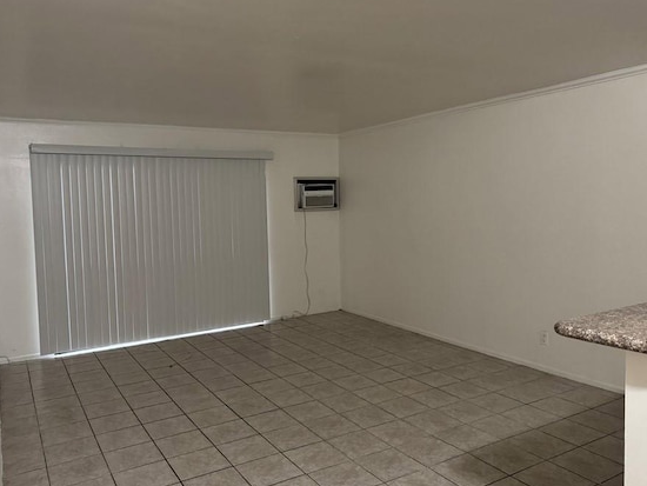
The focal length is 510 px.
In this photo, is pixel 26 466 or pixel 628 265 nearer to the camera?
pixel 26 466

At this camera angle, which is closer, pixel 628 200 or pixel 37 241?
pixel 628 200

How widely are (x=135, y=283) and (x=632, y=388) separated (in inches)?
197

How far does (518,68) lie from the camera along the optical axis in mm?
3524

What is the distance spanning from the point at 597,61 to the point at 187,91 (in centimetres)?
294

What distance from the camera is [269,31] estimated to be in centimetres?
262

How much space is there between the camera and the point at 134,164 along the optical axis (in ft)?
17.8

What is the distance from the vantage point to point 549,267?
14.0 feet

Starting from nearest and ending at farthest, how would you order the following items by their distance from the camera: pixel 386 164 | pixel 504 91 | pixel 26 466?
pixel 26 466 < pixel 504 91 < pixel 386 164

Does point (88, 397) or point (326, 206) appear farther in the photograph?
point (326, 206)

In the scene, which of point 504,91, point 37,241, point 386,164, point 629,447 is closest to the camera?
point 629,447

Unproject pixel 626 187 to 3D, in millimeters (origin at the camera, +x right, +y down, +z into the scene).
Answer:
(2191, -401, 3713)

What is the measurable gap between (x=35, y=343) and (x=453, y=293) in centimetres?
420

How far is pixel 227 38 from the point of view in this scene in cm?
272

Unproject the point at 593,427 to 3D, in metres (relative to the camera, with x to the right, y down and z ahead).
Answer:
(1.73, 1.18, 3.33)

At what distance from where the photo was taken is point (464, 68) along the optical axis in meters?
3.48

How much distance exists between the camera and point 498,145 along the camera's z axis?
461 centimetres

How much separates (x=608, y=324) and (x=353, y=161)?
17.3 ft

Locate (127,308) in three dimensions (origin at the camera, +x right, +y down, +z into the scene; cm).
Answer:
(-211, 71, 549)

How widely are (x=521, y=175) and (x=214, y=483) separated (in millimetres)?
3395

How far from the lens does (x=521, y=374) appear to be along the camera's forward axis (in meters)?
4.32

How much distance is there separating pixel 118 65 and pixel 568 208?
3481 millimetres

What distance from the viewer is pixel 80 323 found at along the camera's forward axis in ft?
17.2
